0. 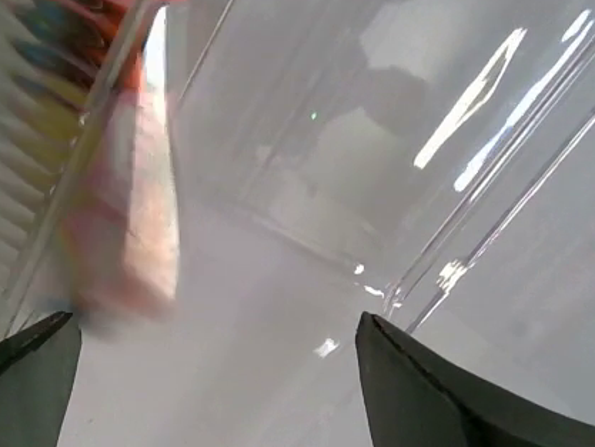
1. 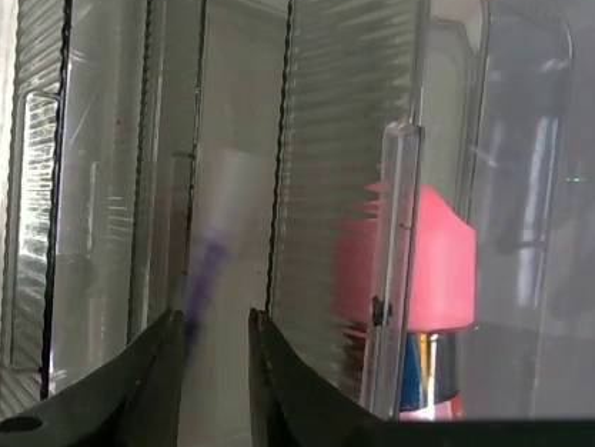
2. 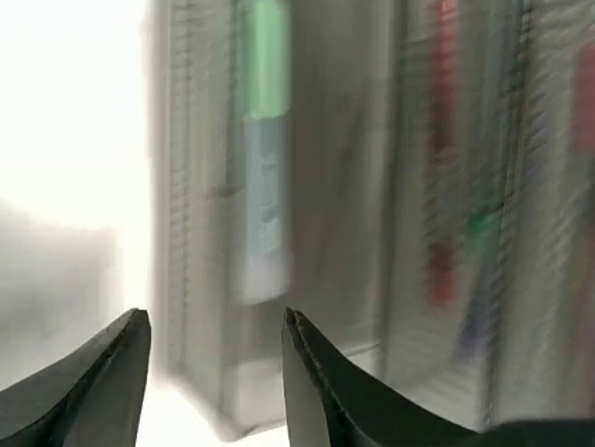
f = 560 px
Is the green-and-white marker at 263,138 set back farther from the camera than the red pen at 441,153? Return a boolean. true
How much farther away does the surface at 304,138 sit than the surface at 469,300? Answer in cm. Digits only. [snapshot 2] 7.6
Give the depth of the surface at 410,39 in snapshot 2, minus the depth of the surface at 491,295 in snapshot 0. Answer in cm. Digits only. -10.3
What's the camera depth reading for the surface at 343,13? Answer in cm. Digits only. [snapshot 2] 25.3
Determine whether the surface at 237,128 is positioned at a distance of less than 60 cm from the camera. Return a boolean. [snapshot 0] true
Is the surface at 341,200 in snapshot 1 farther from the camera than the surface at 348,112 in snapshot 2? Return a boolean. false
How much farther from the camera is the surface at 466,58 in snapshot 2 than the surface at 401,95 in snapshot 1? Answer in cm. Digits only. 3.8
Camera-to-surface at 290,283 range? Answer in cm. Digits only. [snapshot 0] 28.6
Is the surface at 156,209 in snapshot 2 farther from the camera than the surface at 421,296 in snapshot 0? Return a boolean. false
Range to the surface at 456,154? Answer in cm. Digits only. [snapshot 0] 26.4
